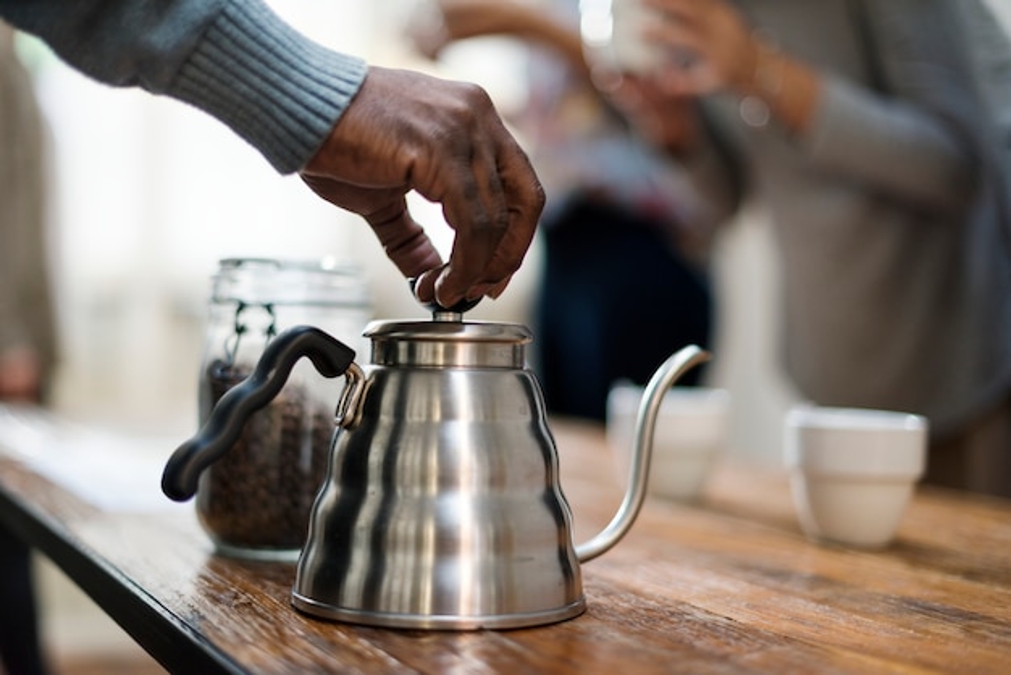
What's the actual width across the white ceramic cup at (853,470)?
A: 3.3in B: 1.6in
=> A
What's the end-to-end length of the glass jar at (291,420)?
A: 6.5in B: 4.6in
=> A
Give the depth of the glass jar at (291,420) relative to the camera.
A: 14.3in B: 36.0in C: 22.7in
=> B
